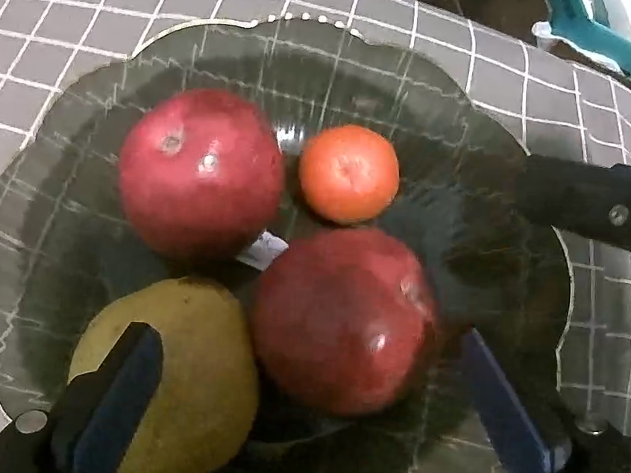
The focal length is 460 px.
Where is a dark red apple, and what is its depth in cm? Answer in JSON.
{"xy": [342, 319], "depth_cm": 13.7}
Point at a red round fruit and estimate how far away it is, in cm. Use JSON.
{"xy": [201, 171], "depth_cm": 16.8}
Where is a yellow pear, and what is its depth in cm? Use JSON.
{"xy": [195, 410], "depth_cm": 12.9}
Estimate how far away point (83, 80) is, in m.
0.190
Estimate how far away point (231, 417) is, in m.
0.137
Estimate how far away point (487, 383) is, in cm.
8.8
